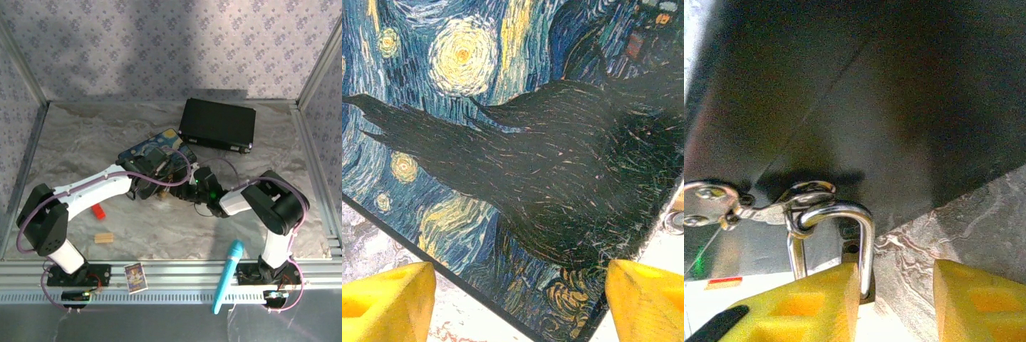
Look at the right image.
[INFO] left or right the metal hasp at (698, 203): Left.
